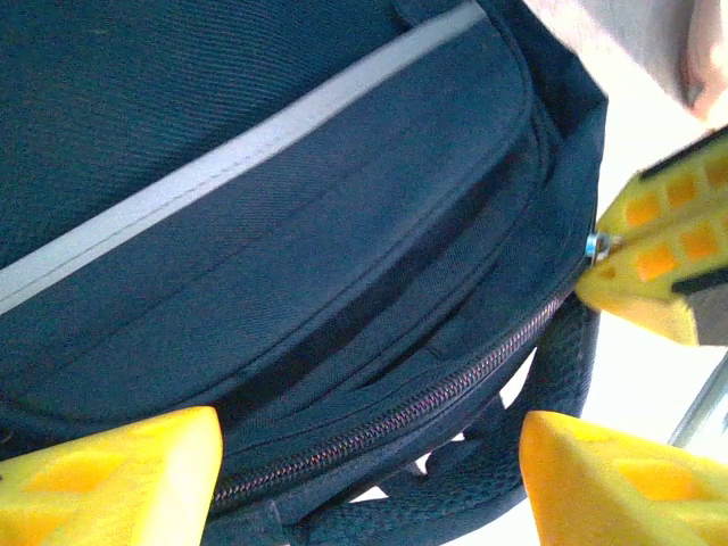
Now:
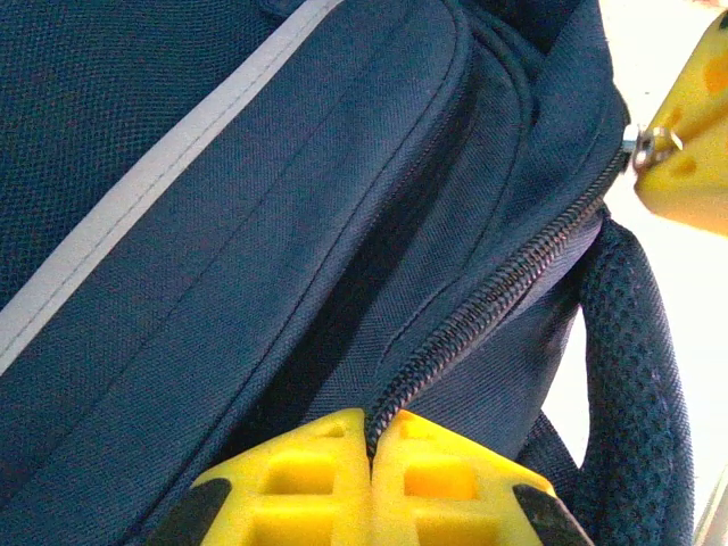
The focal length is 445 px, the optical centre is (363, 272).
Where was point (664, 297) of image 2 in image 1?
[613, 339]
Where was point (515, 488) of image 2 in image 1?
on the gripper
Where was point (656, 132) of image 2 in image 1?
moved
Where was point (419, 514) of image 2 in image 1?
on the gripper
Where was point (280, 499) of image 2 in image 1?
on the gripper
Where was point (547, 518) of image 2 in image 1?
on the gripper
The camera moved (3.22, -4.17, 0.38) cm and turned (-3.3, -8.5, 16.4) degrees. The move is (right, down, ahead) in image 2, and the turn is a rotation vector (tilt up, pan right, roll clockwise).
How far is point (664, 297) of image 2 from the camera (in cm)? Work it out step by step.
Match in image 1: (613, 339)
Lens distortion: small
Without the rotation = (613, 339) rotated by (3.3, 8.5, -16.4) degrees = (713, 228)
Disparity in y = 228 - 297 = -69 px
Pixels from centre = 228 - 272 = -44 px
Depth = (focal length * move down - pixels from centre * move ahead) / disparity = (445 * (-4.17) - (-44) * 0.38) / (-69) = (-1855.65 - (-16.72)) / (-69) = -1838.93 / (-69) = 26.7 cm
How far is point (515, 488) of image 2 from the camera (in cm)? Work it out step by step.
Match in image 1: it moves with the camera, so can't triangulate
Depth: about 6.2 cm
